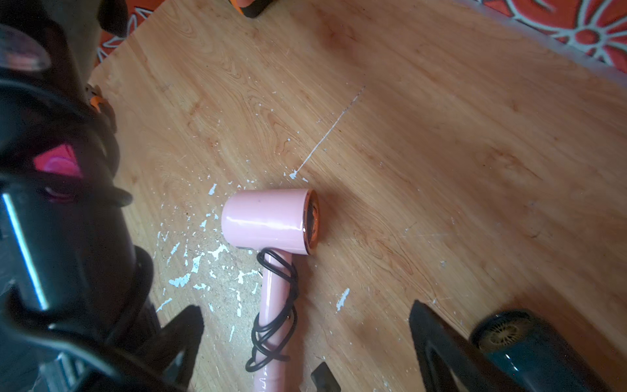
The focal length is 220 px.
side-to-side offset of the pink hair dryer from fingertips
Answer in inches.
1.7 inches to the left
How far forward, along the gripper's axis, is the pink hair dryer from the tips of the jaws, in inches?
~5.8 inches
